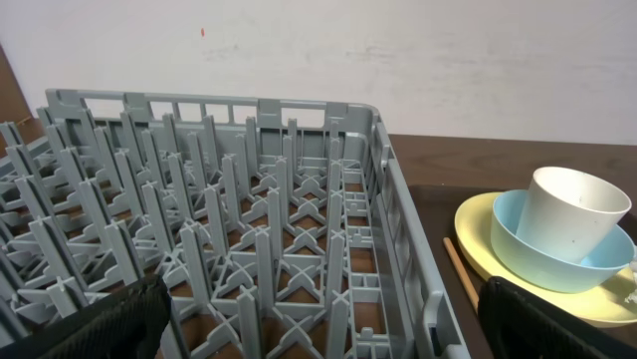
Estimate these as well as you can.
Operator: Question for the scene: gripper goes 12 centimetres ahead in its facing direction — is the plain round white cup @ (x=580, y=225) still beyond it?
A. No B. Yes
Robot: B.
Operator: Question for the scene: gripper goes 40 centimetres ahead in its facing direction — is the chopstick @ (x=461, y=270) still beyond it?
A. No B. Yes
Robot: A.
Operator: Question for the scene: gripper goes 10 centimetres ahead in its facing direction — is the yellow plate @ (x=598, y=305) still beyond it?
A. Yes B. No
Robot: A.
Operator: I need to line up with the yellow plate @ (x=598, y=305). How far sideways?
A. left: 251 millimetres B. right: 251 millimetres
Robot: B.
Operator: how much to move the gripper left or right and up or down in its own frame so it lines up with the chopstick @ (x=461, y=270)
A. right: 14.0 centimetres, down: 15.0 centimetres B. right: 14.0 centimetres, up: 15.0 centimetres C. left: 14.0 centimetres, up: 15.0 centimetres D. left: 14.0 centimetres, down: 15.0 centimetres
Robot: A.
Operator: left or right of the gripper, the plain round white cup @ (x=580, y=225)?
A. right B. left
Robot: A.
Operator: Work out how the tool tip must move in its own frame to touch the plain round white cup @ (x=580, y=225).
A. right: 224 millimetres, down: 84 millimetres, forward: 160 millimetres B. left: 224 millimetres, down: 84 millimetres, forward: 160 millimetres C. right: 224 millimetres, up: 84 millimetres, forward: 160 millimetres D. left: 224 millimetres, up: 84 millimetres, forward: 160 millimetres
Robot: A.
